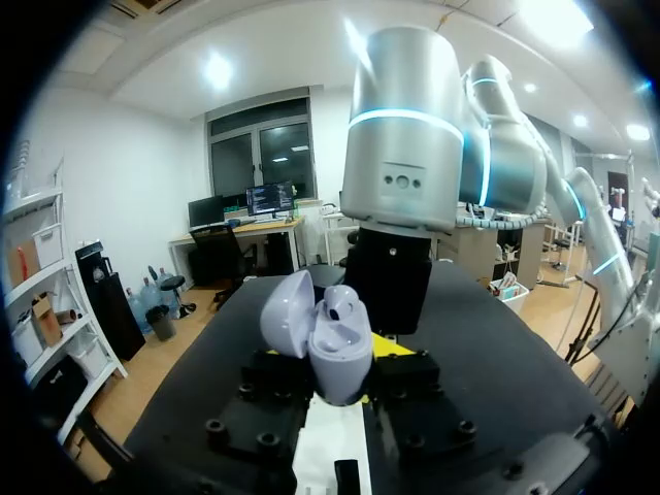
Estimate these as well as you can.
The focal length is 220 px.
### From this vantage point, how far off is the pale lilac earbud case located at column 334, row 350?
Around 8.0 cm.

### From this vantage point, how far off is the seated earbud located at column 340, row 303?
Around 9.2 cm.

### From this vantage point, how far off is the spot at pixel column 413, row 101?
Around 11.3 cm.

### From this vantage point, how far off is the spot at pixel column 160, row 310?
Around 136.9 cm.

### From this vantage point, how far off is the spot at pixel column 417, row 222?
Around 13.1 cm.

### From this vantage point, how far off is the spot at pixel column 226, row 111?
Around 240.7 cm.

